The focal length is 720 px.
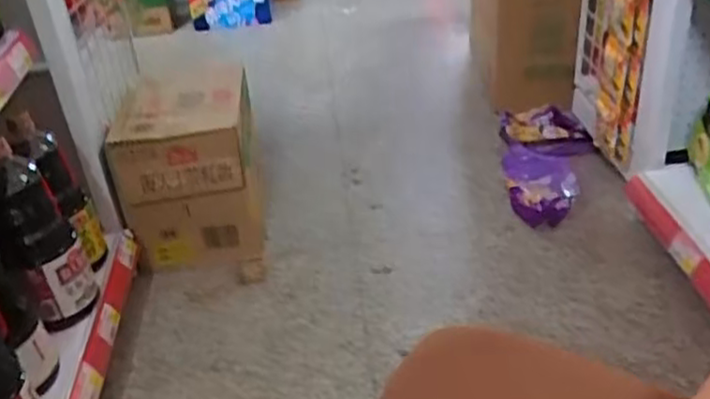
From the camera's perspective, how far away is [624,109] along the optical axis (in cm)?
128.5

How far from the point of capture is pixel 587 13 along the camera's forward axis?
1.526 m

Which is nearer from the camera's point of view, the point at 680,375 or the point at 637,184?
the point at 680,375

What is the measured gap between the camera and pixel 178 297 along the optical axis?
1240mm

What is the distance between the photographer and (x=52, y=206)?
99.2 centimetres

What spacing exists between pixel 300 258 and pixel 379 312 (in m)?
0.189

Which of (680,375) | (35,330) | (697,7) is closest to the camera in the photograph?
(35,330)

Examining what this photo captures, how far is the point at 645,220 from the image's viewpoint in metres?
1.246

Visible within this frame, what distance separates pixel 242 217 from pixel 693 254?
73.0 centimetres

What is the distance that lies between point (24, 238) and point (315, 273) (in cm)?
47.7

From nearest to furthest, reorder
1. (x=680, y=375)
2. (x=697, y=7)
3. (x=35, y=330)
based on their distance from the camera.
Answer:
(x=35, y=330), (x=680, y=375), (x=697, y=7)

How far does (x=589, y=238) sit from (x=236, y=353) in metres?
0.624

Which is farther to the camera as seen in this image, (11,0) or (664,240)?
(664,240)

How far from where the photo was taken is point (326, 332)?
44.79 inches

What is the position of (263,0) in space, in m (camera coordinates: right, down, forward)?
(-0.258, -0.562, 2.031)

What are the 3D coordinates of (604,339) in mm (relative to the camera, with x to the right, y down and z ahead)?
(375, 210, 1081)

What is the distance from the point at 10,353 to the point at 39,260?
16.4 cm

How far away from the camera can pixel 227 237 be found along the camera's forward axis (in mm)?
1254

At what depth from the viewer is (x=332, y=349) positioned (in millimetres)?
1107

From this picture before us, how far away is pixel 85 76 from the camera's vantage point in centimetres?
115.5

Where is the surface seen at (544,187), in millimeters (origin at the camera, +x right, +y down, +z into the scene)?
(364, -22, 1380)

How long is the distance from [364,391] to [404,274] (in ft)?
0.863
